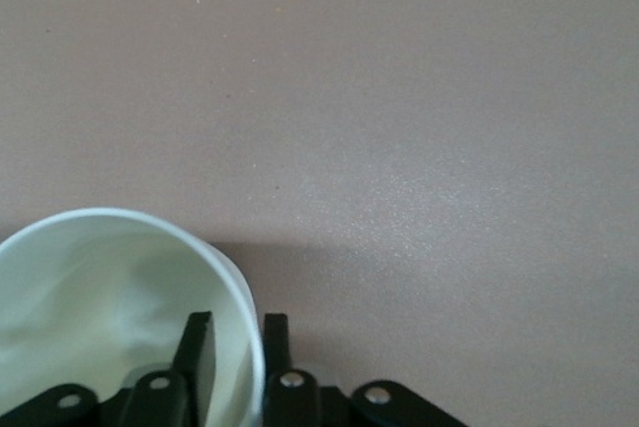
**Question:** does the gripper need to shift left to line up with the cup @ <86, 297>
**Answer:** yes

